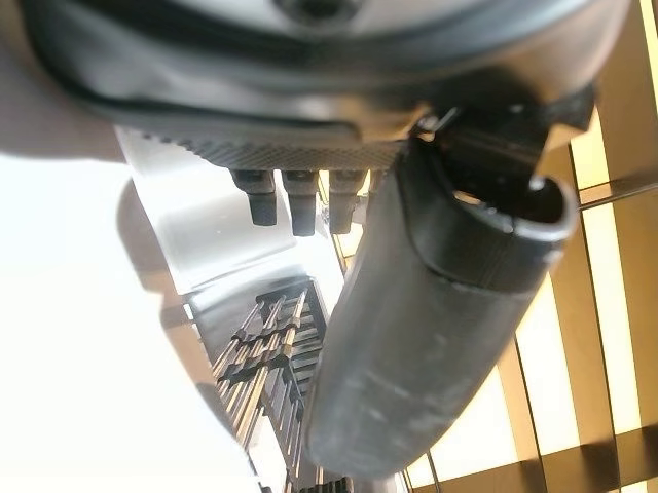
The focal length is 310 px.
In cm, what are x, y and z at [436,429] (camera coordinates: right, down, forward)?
(2.2, 4.0, 7.3)

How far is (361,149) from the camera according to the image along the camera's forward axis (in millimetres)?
75

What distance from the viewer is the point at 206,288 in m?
0.512

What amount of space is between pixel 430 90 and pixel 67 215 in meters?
0.070

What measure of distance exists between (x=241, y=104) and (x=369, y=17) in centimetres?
2.4

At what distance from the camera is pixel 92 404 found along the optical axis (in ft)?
0.202

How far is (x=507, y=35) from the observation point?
0.135 ft

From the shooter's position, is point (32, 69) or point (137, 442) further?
point (137, 442)

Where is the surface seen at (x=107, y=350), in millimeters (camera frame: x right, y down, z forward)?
(-49, 19, 67)

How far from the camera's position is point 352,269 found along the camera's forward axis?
72 mm

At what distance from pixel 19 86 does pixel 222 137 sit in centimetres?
3.3

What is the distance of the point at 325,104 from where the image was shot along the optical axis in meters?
0.052

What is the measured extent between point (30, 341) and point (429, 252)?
6.7 cm

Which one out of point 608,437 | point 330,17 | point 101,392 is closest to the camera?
point 330,17

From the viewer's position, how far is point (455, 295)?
55mm

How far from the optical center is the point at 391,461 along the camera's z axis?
81 mm

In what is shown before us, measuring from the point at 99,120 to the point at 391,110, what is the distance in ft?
0.204

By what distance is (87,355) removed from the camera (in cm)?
6.2

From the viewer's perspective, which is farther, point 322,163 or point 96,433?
point 322,163

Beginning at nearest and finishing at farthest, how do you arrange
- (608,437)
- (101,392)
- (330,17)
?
(330,17)
(101,392)
(608,437)

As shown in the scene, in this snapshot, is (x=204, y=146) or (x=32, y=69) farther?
(x=204, y=146)

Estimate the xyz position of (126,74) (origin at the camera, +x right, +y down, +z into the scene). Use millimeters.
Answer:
(-33, -28, 48)
